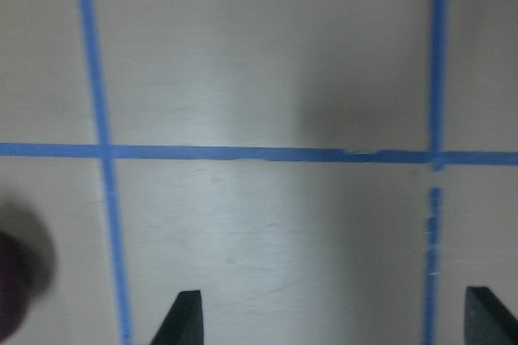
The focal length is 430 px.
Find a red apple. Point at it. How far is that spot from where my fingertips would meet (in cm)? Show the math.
Where the fingertips would meet: pixel (331, 297), depth ≈ 16.0 cm
Red apple: pixel (13, 271), depth ≈ 31.0 cm
Forward = object depth - fingertip depth = 31.0 - 16.0 = 15.0 cm
Right of the fingertips ≈ -21.8 cm
Down from the fingertips ≈ 3.5 cm
Total distance = √(forward² + right² + down²) = √(15.0² + (-21.8)² + 3.5²) = 26.7 cm
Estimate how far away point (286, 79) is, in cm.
28.7
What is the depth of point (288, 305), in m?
0.330
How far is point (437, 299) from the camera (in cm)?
32.5
